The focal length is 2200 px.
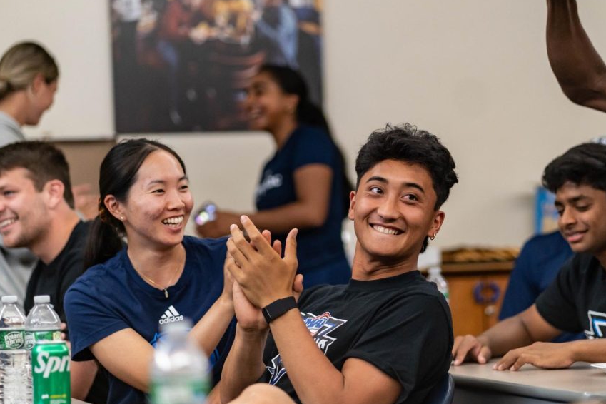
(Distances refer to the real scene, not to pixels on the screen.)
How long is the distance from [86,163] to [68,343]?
436 centimetres

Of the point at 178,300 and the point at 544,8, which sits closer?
the point at 178,300

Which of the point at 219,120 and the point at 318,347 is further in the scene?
the point at 219,120

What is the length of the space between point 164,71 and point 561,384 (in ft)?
19.8

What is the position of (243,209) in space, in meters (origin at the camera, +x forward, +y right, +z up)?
(10.35, -0.28, -0.04)

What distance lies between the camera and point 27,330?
4396 mm

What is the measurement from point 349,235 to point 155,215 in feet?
13.9

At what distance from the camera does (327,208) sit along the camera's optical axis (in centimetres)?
845

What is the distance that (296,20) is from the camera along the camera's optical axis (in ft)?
34.6

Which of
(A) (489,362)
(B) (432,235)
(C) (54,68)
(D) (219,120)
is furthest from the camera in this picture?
(D) (219,120)

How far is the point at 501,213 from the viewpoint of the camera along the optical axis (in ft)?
36.2

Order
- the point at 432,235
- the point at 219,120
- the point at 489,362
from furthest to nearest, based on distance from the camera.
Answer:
the point at 219,120, the point at 489,362, the point at 432,235

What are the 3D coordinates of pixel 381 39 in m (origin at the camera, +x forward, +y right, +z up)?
(10.82, 0.39, 0.80)

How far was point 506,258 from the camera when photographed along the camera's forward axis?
943 cm

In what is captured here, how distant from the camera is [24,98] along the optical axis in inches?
315

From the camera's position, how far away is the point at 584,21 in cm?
1149

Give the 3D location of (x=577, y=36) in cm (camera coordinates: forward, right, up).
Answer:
(566, 71, 43)

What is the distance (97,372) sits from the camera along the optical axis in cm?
533

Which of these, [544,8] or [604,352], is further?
[544,8]

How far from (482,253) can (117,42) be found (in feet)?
6.52

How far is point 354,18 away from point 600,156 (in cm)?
453

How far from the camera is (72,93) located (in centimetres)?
1014

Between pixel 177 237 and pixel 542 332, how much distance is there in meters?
1.61
